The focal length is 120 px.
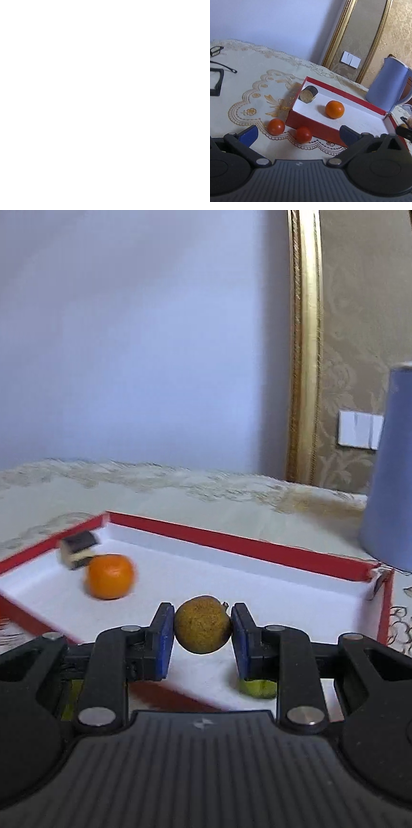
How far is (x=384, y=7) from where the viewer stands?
704mm

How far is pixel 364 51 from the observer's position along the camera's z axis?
904 millimetres

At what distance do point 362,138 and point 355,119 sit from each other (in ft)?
0.785

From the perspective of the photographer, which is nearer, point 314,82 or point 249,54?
point 314,82

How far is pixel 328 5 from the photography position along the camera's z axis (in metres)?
0.748

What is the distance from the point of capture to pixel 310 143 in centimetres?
19.6

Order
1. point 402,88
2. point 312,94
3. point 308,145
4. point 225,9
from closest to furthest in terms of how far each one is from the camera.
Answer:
1. point 308,145
2. point 312,94
3. point 402,88
4. point 225,9

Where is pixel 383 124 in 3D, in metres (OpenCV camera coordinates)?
(0.244, 0.081, 0.359)

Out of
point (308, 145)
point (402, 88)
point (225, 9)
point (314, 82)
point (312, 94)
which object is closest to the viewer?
point (308, 145)

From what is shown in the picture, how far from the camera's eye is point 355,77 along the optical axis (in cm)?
101.9

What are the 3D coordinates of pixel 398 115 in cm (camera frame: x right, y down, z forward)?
(47.8, 8.3, 55.1)

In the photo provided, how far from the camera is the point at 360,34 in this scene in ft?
2.718

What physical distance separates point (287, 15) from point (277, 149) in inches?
36.70

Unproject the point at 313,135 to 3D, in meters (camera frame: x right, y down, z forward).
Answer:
(0.004, 0.060, 0.210)

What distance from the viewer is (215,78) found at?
0.727 ft

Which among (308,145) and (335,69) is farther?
(335,69)

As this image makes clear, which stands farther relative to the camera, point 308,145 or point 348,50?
point 348,50

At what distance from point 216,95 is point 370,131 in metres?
0.367

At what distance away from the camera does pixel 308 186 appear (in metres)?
0.044

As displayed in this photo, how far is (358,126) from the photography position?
0.297 metres

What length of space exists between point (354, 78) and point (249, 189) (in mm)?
1094

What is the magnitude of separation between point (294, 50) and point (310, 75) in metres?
0.545

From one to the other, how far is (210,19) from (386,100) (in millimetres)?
1340
